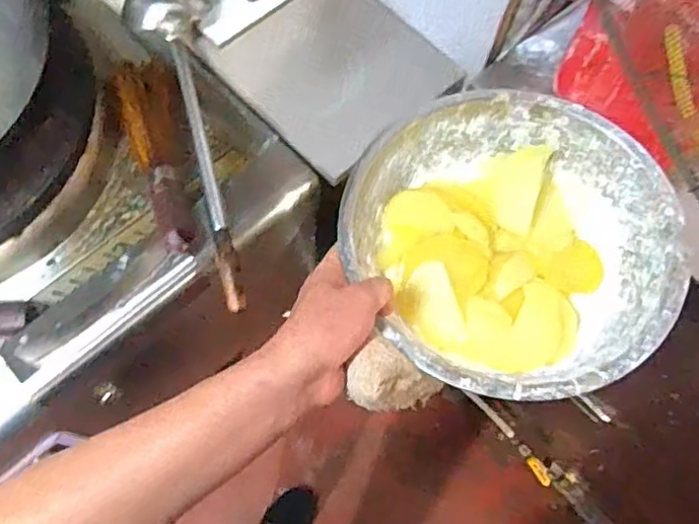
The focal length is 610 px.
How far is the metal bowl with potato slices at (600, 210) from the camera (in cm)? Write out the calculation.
Endpoints: (335, 246), (685, 246)
Physical size: about 29.7 cm
Apparent size = 685 - 335 = 350 px
Distance from the camera = focal length * physical size / apparent size = 610 * 29.7 / 350 = 51.8 cm
